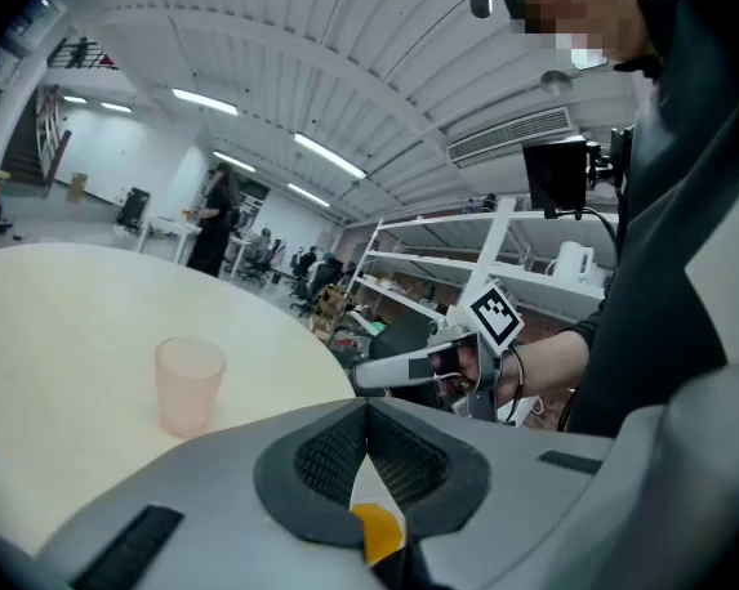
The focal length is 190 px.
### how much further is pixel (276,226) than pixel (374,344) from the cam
3.52 m

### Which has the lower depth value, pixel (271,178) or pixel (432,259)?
Pixel (432,259)

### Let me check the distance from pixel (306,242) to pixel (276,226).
0.97 m

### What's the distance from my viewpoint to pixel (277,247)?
4.01 m

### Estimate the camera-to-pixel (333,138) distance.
2.71 m

